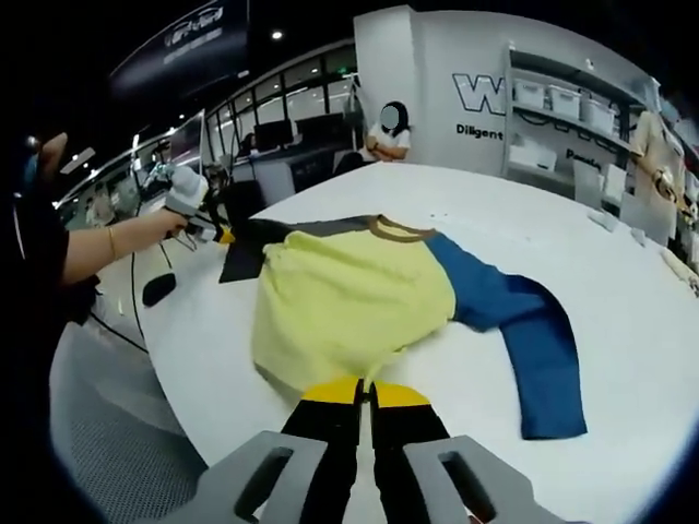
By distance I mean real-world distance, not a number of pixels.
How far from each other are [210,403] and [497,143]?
2797mm

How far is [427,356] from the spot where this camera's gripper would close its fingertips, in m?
0.124

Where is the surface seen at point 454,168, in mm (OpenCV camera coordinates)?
(1069, -1206, 2295)

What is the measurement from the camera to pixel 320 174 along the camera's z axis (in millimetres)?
2206

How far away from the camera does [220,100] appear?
11.873 ft

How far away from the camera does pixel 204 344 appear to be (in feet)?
0.846

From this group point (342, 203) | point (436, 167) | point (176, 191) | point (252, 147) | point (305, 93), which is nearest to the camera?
point (176, 191)

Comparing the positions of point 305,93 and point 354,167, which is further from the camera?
point 305,93

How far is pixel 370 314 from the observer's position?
277 millimetres

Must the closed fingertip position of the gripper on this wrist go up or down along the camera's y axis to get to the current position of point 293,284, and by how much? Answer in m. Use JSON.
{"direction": "up", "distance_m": 0.040}

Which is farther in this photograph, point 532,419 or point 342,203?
point 342,203

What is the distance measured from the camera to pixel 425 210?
1.777ft

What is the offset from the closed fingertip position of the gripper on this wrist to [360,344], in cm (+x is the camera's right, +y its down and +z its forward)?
(-1.2, 2.0, 11.0)

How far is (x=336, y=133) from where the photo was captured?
244.8 cm

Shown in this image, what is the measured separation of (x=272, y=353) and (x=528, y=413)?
0.281 meters

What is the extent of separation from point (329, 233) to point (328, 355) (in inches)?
11.86

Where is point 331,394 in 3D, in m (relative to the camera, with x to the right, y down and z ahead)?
(-0.013, 0.054, 0.092)

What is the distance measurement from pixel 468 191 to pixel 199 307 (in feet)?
2.562

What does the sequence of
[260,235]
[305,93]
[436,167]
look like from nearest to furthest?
[260,235]
[436,167]
[305,93]

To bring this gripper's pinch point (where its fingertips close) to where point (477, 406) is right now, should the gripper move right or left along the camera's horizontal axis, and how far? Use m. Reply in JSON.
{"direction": "right", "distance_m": 0.100}

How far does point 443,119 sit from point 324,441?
2.812 metres

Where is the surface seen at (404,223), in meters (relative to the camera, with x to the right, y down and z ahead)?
(0.094, -0.111, 0.489)

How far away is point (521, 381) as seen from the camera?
182 millimetres

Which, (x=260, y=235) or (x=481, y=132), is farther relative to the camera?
(x=481, y=132)

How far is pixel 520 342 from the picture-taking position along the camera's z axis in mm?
219

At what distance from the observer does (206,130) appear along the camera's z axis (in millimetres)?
4430

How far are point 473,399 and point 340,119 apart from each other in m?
3.282
